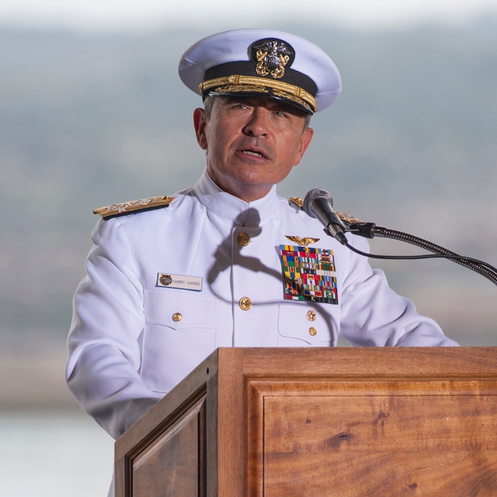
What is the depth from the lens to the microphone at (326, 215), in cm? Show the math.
Opposite edges: (303, 199), (347, 241)
Physical size across the view ≈ 10.1 cm
Size in the image = sqrt((347 - 303)^2 + (241 - 199)^2) = 61 px
Focal length ≈ 6210 px
Distance from the camera = focal length * physical size / size in the image = 6210 * 10.1 / 61 = 1028.2 cm
